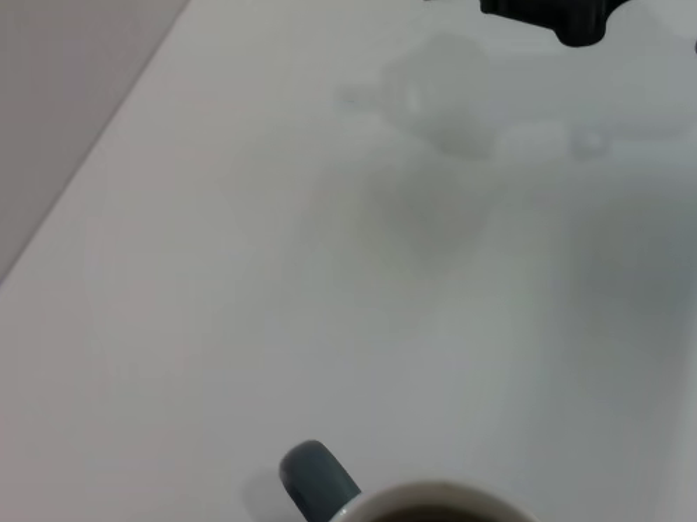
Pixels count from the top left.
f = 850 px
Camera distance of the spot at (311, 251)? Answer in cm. 46.3 cm from the camera.
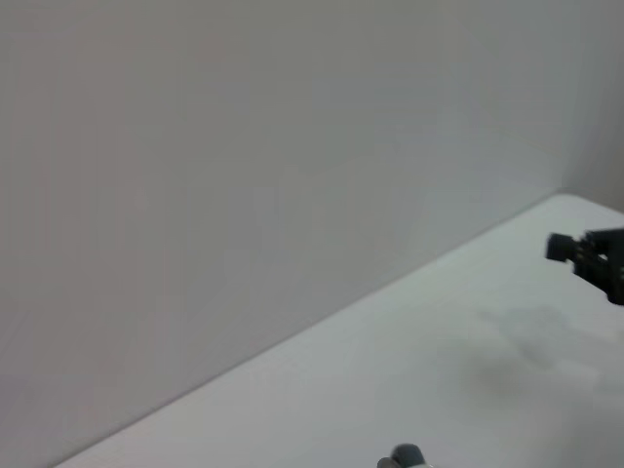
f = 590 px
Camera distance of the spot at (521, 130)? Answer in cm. 75.8 cm from the camera.
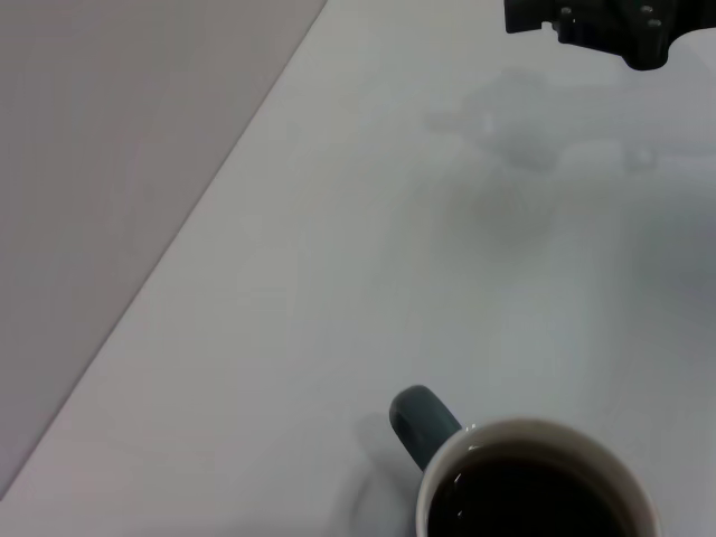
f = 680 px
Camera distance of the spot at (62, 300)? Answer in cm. 40.1 cm from the camera.
